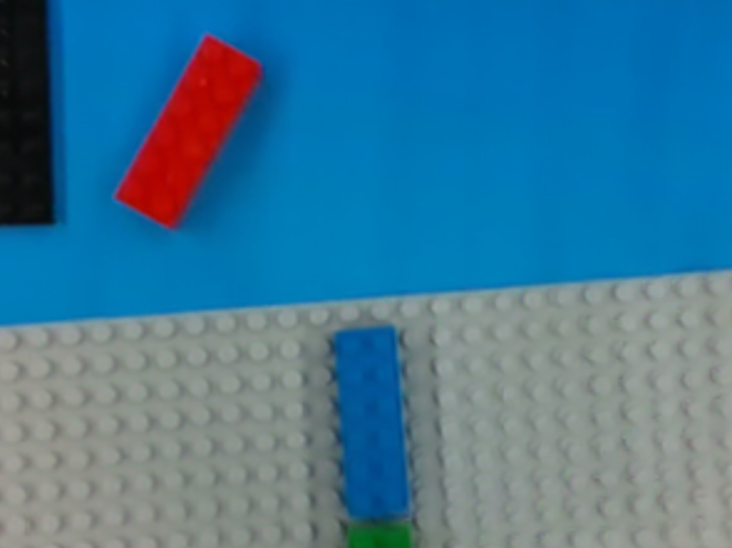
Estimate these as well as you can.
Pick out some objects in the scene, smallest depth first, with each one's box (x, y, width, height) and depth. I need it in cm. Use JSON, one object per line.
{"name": "blue toy brick", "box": [333, 325, 79, 196], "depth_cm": 28.2}
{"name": "red toy brick", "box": [117, 37, 144, 191], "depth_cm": 28.5}

